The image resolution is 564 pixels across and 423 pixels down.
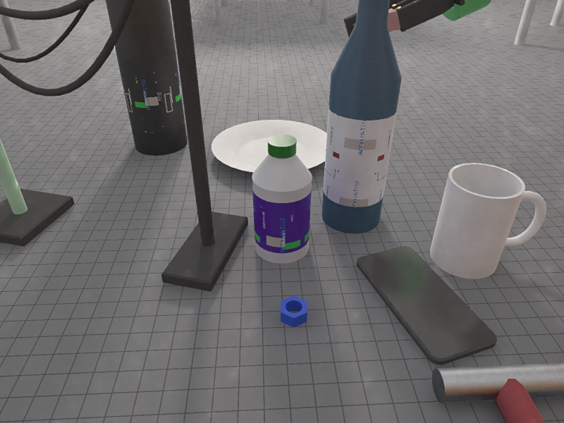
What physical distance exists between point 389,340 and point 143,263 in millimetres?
281

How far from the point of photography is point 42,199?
0.587 metres

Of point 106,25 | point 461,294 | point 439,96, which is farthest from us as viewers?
point 106,25

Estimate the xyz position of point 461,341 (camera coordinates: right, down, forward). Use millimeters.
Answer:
(164, 119, 402)

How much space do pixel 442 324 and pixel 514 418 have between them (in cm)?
10.3

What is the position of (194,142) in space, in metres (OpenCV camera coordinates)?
(-0.085, -0.067, 0.432)

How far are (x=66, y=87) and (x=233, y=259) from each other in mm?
249

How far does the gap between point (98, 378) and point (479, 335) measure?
1.126 feet

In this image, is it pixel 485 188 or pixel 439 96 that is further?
pixel 439 96

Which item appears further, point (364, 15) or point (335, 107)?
point (335, 107)

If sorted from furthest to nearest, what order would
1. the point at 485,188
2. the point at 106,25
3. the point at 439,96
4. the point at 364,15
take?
the point at 106,25
the point at 439,96
the point at 485,188
the point at 364,15

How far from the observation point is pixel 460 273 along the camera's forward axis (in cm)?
48.3

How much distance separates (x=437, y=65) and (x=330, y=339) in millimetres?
969

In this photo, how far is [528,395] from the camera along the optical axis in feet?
1.116

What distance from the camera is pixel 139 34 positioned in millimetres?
621

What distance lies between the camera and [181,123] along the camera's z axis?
2.388ft

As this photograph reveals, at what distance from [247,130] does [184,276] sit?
0.381 m

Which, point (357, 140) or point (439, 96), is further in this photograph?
point (439, 96)

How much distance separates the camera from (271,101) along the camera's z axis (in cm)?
93.4

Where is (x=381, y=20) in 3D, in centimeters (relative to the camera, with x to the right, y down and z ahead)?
(9.7, -18.8, 43.3)

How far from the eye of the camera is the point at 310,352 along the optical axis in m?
0.402

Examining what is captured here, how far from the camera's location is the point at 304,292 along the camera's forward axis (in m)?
0.465

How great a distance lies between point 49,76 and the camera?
3.528 feet
